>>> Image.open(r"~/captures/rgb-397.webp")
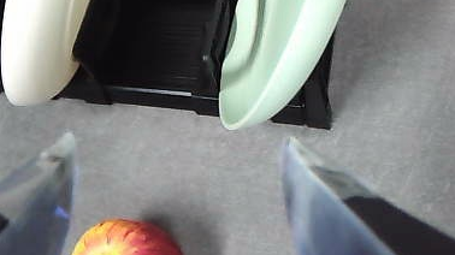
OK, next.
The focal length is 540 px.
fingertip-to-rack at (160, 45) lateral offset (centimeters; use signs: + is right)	-1.6
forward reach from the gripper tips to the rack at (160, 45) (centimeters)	31.7
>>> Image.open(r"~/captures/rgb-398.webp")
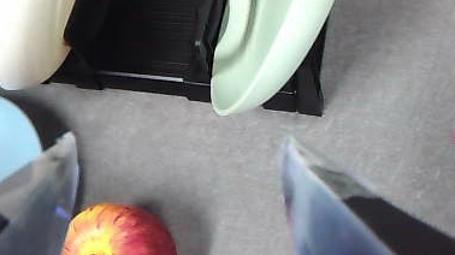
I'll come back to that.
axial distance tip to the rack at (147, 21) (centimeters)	32.6
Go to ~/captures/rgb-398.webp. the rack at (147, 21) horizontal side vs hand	left
